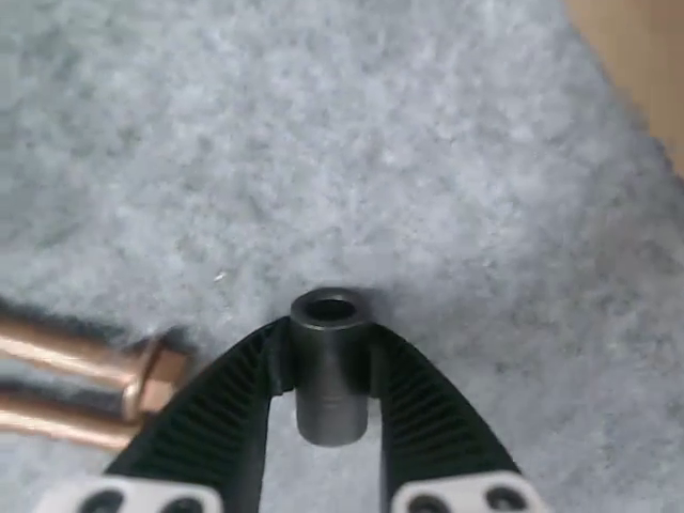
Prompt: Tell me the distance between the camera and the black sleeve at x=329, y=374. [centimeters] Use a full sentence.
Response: The camera depth at the black sleeve at x=329, y=374 is 10.7 centimetres.

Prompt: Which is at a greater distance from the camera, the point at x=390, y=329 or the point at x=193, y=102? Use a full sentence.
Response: Between the point at x=390, y=329 and the point at x=193, y=102, the object deeper in the scene is the point at x=390, y=329.

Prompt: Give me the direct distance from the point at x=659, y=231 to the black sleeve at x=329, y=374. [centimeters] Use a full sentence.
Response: The black sleeve at x=329, y=374 lies at a distance from the point at x=659, y=231 of about 8.2 centimetres.

